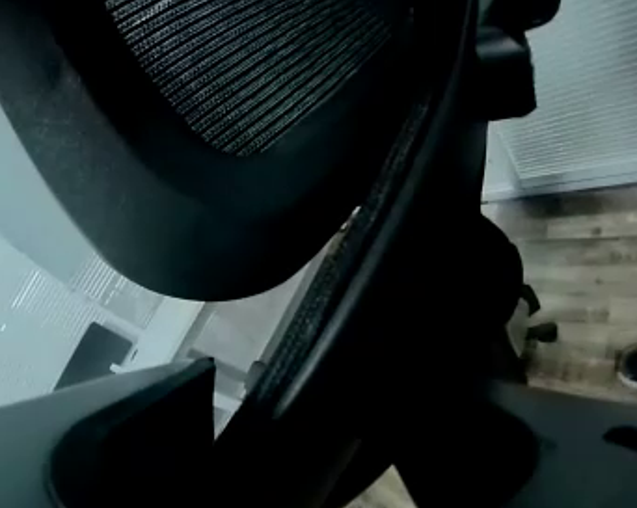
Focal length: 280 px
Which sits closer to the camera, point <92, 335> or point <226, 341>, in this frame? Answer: Point <92, 335>.
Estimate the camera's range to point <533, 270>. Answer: 90.8 cm.
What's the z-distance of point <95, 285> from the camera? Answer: 119.3 cm.
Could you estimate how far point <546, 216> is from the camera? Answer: 96.6 cm.
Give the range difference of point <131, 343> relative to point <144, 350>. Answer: 19.7 cm.
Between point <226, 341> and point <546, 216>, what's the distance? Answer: 169.9 cm.
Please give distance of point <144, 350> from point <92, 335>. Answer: 38.5 cm.
